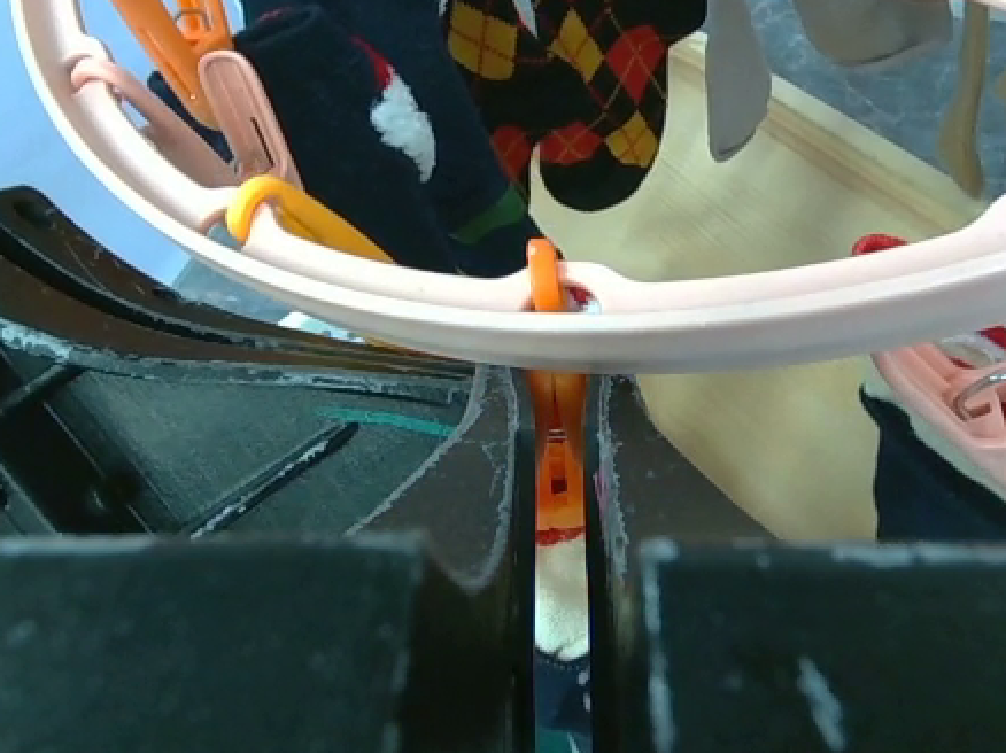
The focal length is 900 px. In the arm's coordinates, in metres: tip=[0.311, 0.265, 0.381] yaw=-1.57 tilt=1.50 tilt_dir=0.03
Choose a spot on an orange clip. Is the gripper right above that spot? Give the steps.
Orange clip: at (563, 476)
Where the gripper would land: (569, 373)
Offset right in the picture ≈ 0.000 m
Offset up in the picture ≈ -0.019 m
Picture right, in the arm's axes = (cos(yaw), sin(yaw)) = (cos(-1.57), sin(-1.57)) = (0.001, -1.000)
Picture up, in the arm's axes = (-sin(yaw), cos(yaw)) = (1.000, 0.001)
Move = offset right × picture right + offset up × picture up = 0.000 × (0.001, -1.000) + (-0.019) × (1.000, 0.001) = (-0.019, 0.000) m
Target = tip + move = (0.311, 0.265) + (-0.019, 0.000) = (0.292, 0.265) m
Length of the move = √((-0.019)² + 0.000²) = 0.019 m
Lined up (within 0.02 m)? 0.019 < 0.02, so yes
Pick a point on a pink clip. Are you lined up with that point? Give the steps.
Pink clip: at (235, 95)
Where the gripper would land: (569, 373)
Offset right in the picture ≈ -0.065 m
Offset up in the picture ≈ 0.064 m
Picture right, in the arm's axes = (cos(yaw), sin(yaw)) = (cos(-1.57), sin(-1.57)) = (0.001, -1.000)
Picture up, in the arm's axes = (-sin(yaw), cos(yaw)) = (1.000, 0.001)
Move = offset right × picture right + offset up × picture up = -0.065 × (0.001, -1.000) + 0.064 × (1.000, 0.001) = (0.064, 0.065) m
Target = tip + move = (0.311, 0.265) + (0.064, 0.065) = (0.375, 0.330) m
Length of the move = √(0.064² + 0.065²) = 0.091 m
Lined up (within 0.02 m)? 0.091 ≥ 0.02, so no
